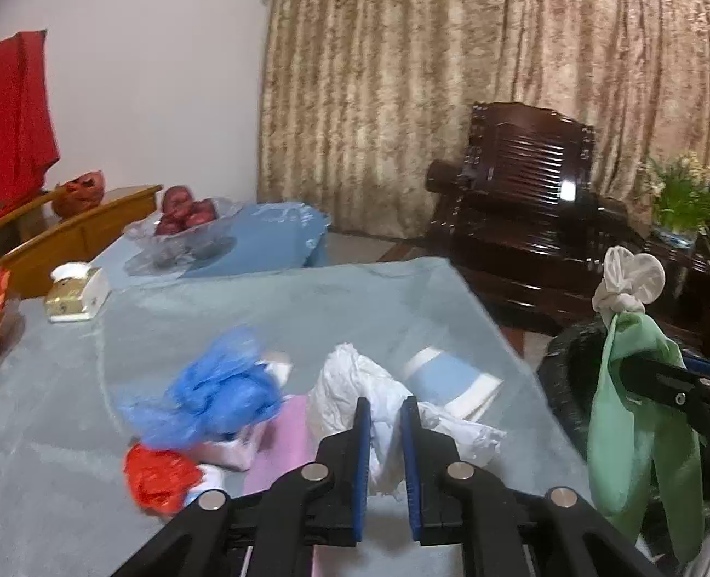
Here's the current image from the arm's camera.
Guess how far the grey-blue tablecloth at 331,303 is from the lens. 0.459 m
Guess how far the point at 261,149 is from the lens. 2.368 m
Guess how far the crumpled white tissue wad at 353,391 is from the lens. 0.121 m
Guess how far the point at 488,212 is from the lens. 1.652 m
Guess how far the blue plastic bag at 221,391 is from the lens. 0.222 m
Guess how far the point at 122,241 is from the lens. 0.784 m
